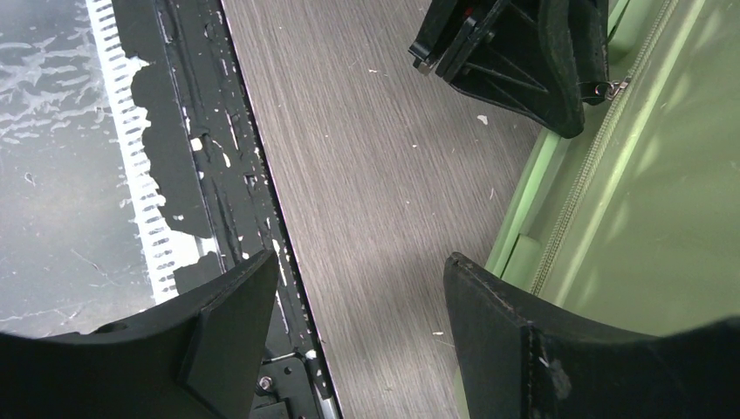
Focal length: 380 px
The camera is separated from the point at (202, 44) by 0.355 meters.
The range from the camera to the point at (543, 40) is 0.158 meters.
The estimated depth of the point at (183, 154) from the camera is 0.344 meters.
